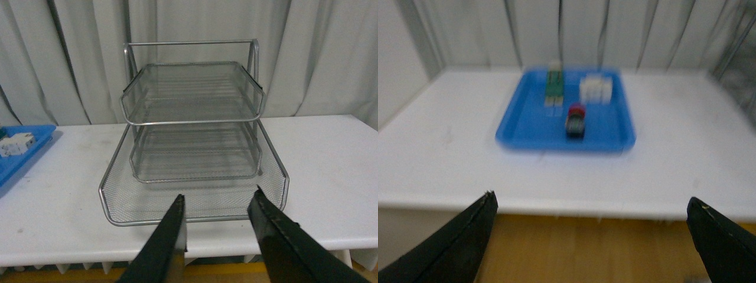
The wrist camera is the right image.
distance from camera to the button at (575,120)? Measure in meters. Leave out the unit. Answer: 0.471
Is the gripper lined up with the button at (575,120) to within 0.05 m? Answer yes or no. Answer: No
